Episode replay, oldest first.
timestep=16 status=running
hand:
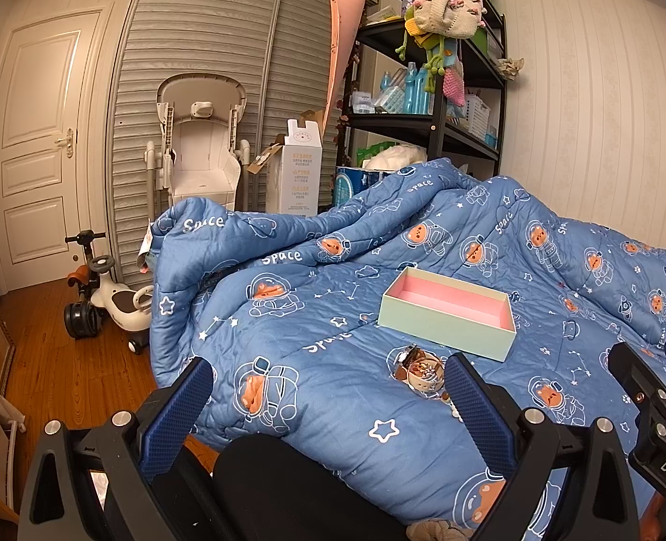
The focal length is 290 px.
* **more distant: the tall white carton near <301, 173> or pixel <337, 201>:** pixel <337, 201>
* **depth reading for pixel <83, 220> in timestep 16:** 49.8 inches
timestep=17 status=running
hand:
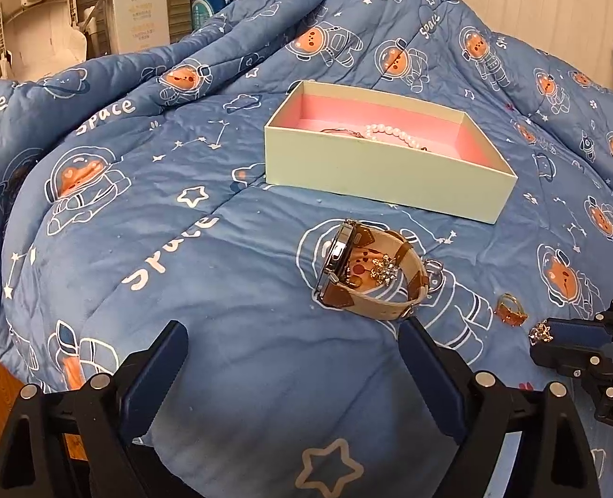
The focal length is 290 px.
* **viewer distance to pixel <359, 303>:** 5.5 inches
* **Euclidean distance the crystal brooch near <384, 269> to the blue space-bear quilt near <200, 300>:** 4.1 inches
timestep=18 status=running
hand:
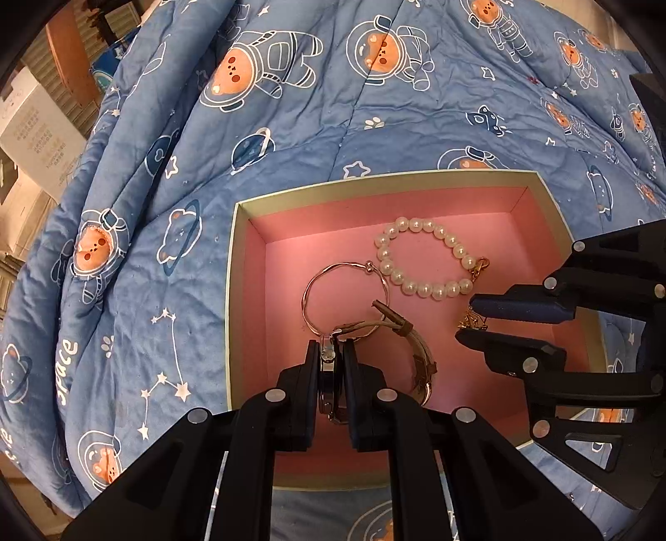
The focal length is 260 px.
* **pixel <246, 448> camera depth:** 2.1 inches
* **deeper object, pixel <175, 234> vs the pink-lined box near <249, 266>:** pixel <175, 234>
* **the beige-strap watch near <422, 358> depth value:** 4.9 inches
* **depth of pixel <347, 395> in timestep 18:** 3.4 inches
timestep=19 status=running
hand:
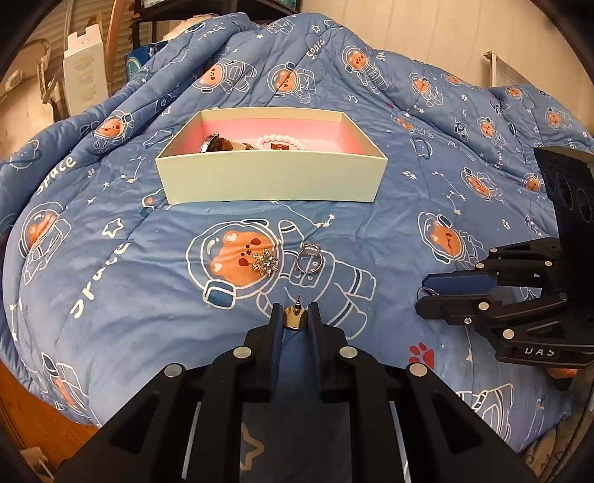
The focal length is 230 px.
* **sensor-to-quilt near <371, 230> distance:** 7.3 inches
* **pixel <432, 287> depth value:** 5.9 inches
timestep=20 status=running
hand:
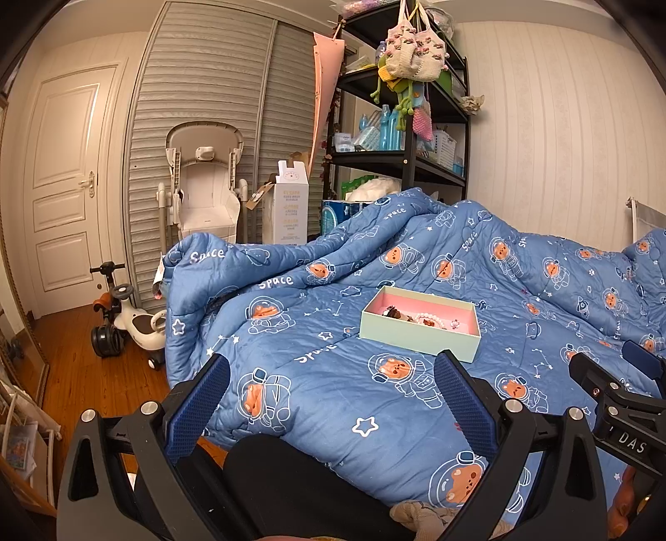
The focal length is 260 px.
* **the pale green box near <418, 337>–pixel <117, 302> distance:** 62.5 inches
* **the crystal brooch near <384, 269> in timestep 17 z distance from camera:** 6.6 inches
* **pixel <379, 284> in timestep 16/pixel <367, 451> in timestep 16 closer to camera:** pixel <367, 451> in timestep 16
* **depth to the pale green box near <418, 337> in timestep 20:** 14.8 inches
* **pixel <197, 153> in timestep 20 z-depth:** 45.1 inches
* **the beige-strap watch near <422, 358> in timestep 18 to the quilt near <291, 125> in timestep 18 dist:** 8.7 inches
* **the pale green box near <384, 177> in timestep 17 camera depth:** 7.9 inches
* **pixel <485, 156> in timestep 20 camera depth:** 49.6 inches
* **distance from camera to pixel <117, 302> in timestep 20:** 43.7 inches
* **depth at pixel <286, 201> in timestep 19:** 7.8 inches
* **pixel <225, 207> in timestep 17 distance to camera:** 7.6 inches
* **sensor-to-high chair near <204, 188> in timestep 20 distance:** 51.4 inches
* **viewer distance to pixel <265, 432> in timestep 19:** 3.1 inches
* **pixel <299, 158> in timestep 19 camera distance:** 6.7 inches
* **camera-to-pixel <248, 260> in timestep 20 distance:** 18.7 inches
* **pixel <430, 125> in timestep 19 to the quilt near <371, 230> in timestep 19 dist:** 19.8 inches
